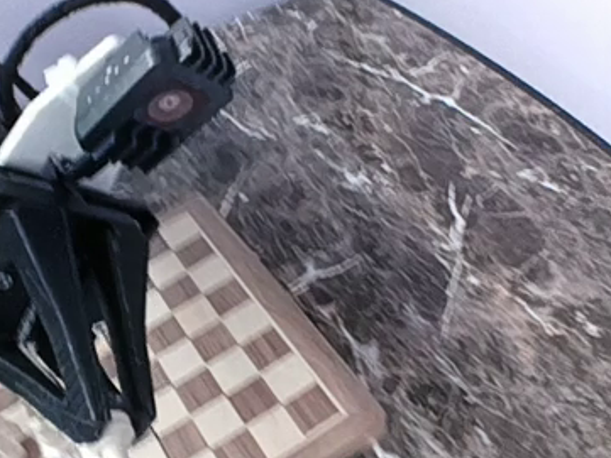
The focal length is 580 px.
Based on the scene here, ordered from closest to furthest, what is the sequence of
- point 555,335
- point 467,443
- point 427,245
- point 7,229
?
point 7,229, point 467,443, point 555,335, point 427,245

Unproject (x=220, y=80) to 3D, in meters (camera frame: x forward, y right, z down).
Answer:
(0.184, -0.027, -0.049)

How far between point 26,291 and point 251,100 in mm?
534

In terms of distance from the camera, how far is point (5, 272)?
0.175 metres

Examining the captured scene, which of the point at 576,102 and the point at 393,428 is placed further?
the point at 576,102

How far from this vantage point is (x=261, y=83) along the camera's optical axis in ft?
2.322

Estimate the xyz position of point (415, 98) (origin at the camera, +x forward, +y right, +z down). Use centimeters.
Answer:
(64.5, 12.7, -14.8)

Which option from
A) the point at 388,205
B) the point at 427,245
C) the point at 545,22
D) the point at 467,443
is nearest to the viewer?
the point at 467,443

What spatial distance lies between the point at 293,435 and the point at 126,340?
0.232 m

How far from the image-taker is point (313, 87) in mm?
686

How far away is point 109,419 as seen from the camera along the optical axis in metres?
0.159

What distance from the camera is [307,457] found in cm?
36.8

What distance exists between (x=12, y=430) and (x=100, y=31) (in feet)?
1.975

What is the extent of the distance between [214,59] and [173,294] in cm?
32.6

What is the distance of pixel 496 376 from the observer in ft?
1.365

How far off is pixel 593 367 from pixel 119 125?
0.390 meters

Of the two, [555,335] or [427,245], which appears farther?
[427,245]

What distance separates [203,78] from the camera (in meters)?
0.178

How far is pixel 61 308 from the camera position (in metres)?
0.163

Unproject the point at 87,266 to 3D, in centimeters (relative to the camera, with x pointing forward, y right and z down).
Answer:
(18.9, -7.5, 1.2)

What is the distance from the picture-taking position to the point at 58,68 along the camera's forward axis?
0.186 meters

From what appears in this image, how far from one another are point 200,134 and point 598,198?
434 mm
